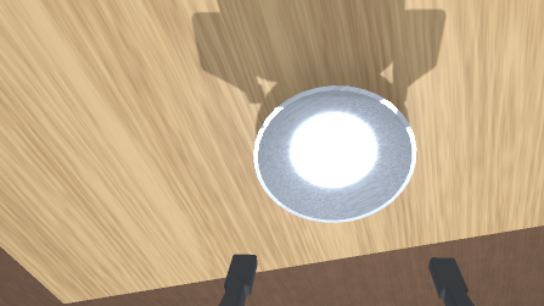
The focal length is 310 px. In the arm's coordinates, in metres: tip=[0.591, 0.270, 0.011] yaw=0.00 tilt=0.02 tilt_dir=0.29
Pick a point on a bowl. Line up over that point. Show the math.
Bowl: at (335, 154)
Spot straight below the gripper: (333, 148)
Error right in the picture ~ 0.002 m
Error up in the picture ~ -0.005 m
Picture right, in the arm's axes = (cos(yaw), sin(yaw)) = (cos(0.00), sin(0.00)) = (1.000, 0.000)
Picture up, in the arm's axes = (-sin(yaw), cos(yaw)) = (0.000, 1.000)
Move = error right * picture right + error up * picture up = 0.002 * (1.000, 0.000) + (-0.005) * (0.000, 1.000) = (0.002, -0.005) m
Target = tip + move = (0.591, 0.270) + (0.002, -0.005) = (0.593, 0.265) m
Length of the move = sqrt(0.002**2 + (-0.005)**2) = 0.005 m
Already lined up (within 0.02 m)? 0.005 < 0.02, so yes
